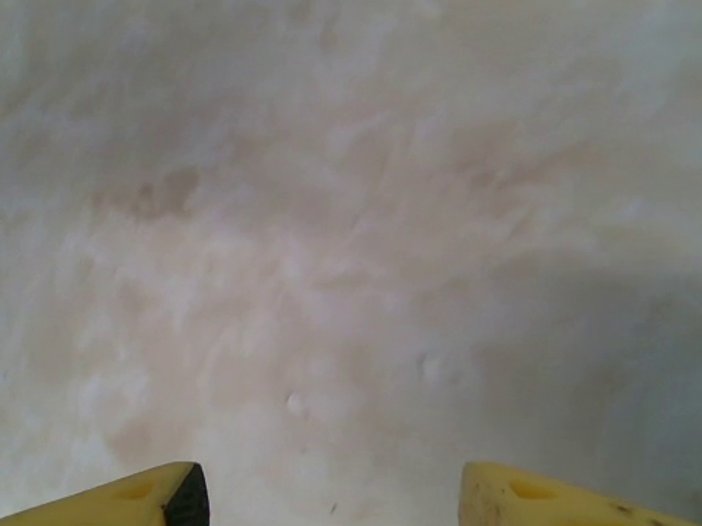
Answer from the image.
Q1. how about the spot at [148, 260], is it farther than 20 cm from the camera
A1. yes

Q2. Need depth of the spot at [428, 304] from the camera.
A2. The depth is 19.3 cm.

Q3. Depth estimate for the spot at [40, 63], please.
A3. About 38.7 cm.

